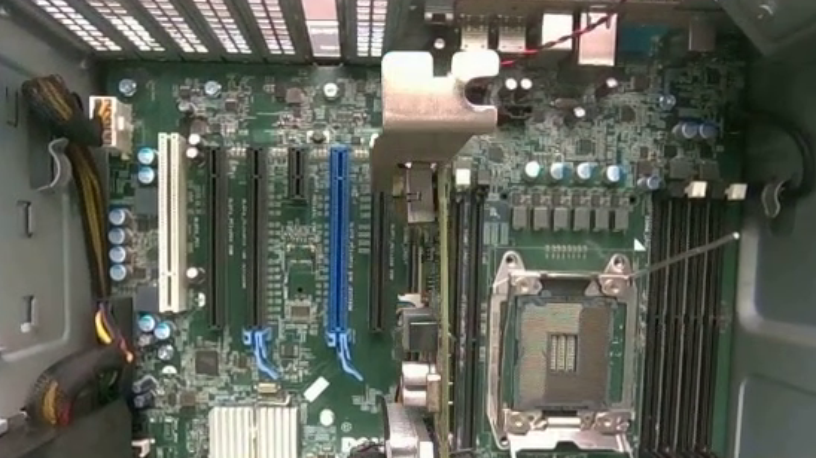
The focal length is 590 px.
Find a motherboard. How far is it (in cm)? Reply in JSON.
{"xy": [273, 278], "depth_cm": 29.7}
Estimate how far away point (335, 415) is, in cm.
30.3
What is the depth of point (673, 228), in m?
0.298
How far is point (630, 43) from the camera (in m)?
0.289
